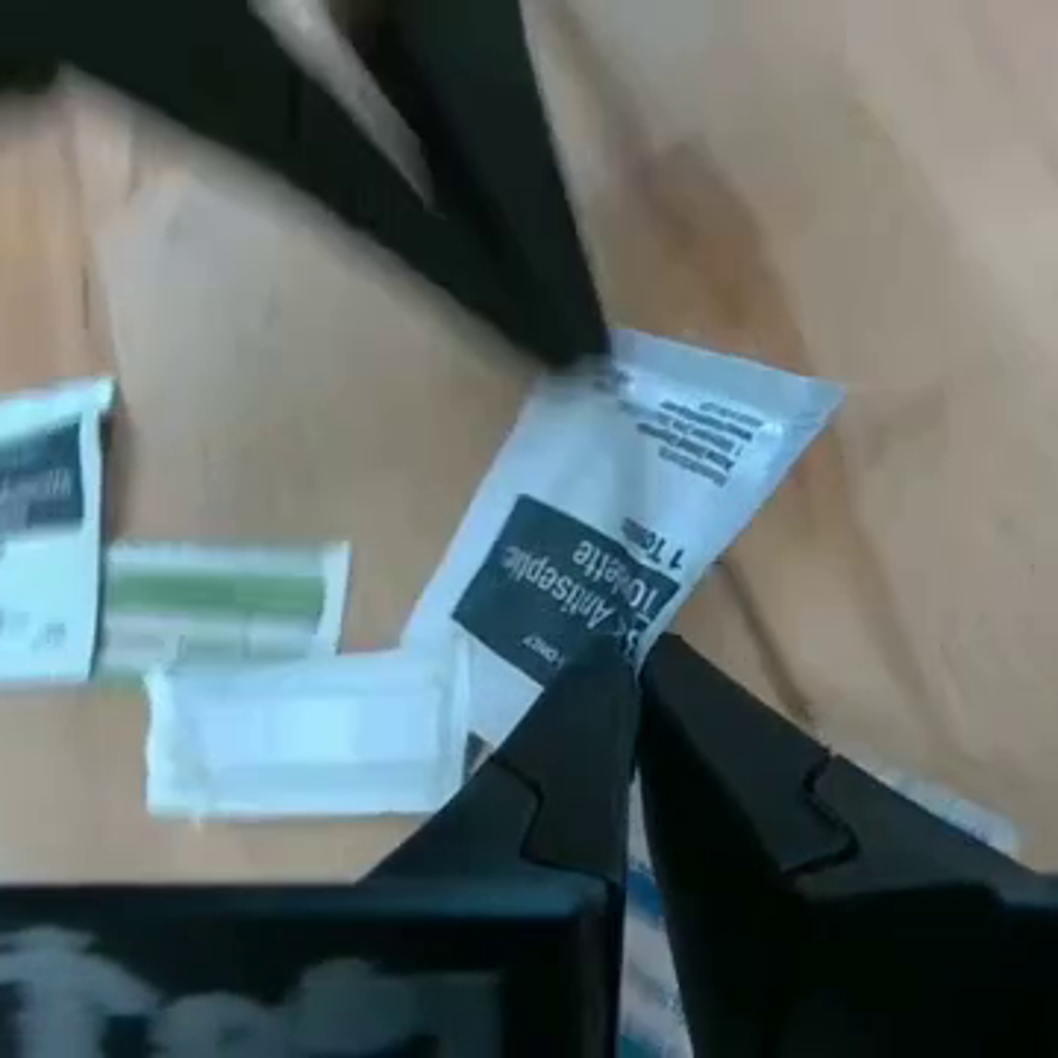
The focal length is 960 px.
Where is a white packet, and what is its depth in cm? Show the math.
Pixel: (13, 598)
Opposite edges: (3, 683), (22, 395)
Span in the image = √((22 − 3)² + (683 − 395)²) = 289 px
Actual span ≈ 5.6 cm
Distance = focal length × actual span / span in the image = 960 × 5.6 / 289 = 18.6 cm
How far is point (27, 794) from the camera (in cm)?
15.9
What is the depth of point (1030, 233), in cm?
10.9
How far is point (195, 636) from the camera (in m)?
0.151
